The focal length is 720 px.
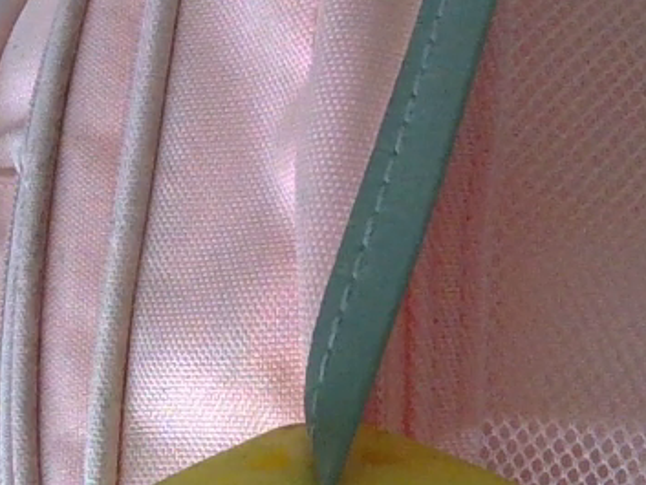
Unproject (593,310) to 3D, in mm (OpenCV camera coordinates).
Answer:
(43, 11, 116)

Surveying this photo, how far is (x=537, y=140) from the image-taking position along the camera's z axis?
0.383 feet

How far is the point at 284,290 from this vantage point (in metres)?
0.125

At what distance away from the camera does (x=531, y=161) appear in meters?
0.117

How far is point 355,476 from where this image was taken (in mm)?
77

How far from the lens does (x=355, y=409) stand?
0.084 metres

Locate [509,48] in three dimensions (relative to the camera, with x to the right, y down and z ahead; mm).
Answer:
(31, -32, 117)

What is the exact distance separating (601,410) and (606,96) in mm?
50

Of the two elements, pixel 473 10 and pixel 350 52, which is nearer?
pixel 473 10

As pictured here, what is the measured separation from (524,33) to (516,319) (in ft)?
0.154

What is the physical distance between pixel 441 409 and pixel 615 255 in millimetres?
38

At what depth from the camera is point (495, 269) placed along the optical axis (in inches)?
4.54

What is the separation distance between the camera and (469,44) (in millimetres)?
93

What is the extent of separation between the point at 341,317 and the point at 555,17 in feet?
0.220

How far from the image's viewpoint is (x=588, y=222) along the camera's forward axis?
11.7 cm

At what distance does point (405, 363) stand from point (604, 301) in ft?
0.113

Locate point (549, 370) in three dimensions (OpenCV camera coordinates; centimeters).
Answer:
(3.6, 2.0, 11.5)

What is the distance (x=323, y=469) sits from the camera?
7.7 centimetres

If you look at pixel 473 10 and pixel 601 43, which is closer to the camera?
pixel 473 10

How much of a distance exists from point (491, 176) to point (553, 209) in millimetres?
11
